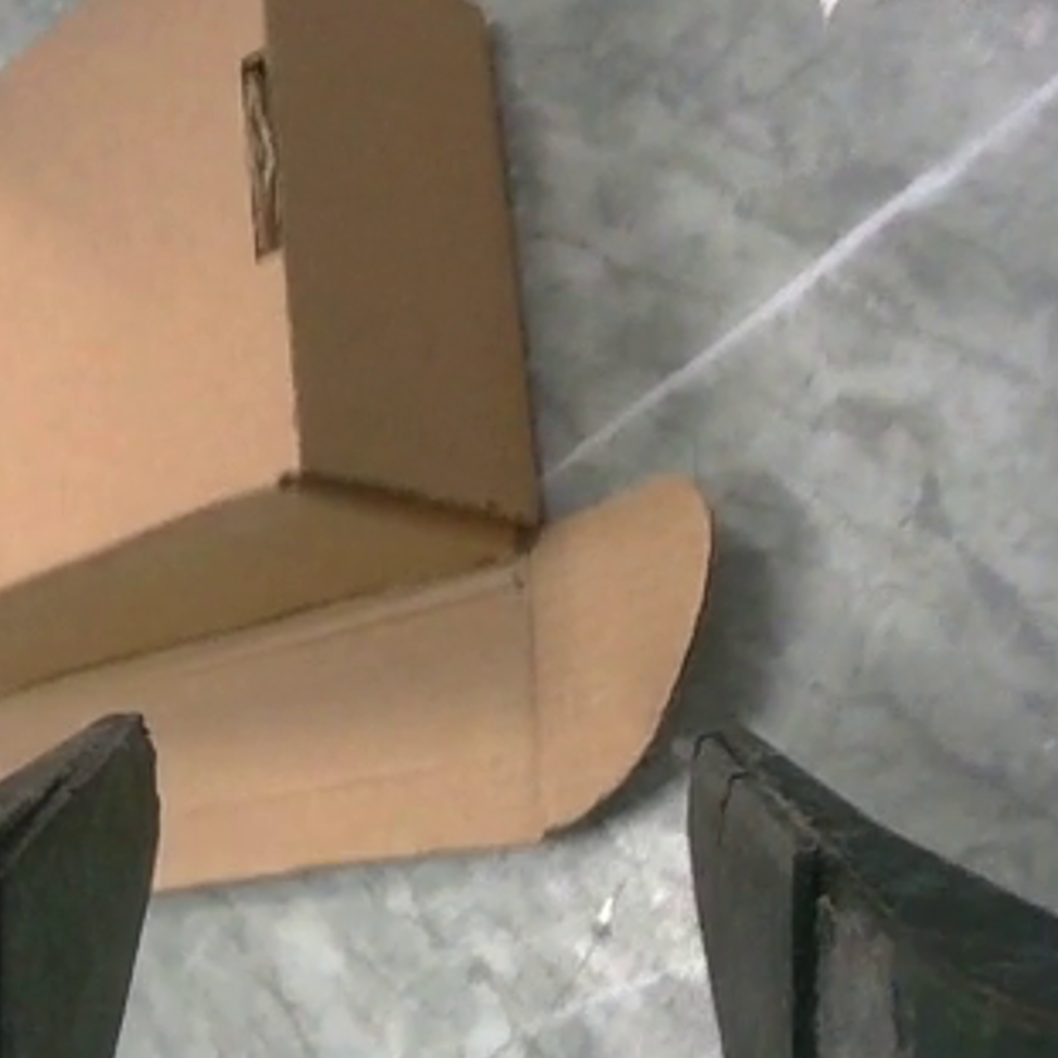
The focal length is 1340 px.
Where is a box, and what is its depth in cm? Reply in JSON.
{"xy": [144, 369], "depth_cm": 19.1}
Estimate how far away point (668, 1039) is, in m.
0.186
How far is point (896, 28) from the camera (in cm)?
17.9
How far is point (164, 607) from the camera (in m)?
0.228
